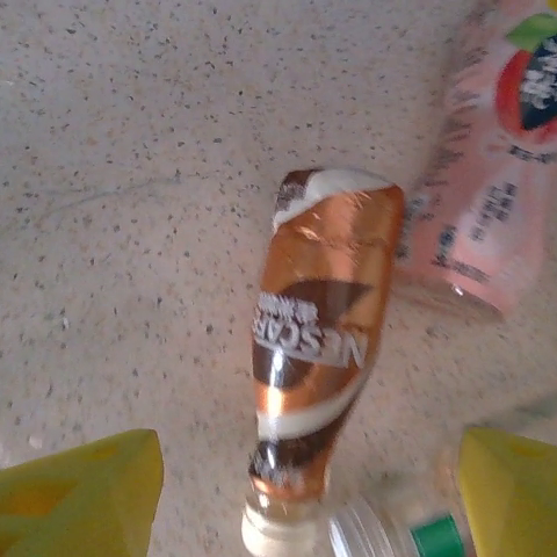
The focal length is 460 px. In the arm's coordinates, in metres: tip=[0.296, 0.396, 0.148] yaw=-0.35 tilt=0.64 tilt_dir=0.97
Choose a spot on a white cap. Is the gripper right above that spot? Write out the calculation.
White cap: pixel (267, 539)
Going straight down, the gripper lands at: (268, 406)
Error right in the picture ≈ 0.001 m
Error up in the picture ≈ -0.056 m
Picture right, in the arm's axes = (cos(yaw), sin(yaw)) = (cos(-0.35), sin(-0.35)) = (0.939, -0.343)
Picture up, in the arm's axes = (-sin(yaw), cos(yaw)) = (0.343, 0.939)
Move = error right × picture right + error up × picture up = 0.001 × (0.939, -0.343) + (-0.056) × (0.343, 0.939) = (-0.018, -0.053) m
Goal = tip + move = (0.296, 0.396) + (-0.018, -0.053) = (0.278, 0.343) m
Length of the move = √((-0.018)² + (-0.053)²) = 0.056 m
Lined up (within 0.02 m)? 0.056 ≥ 0.02, so no
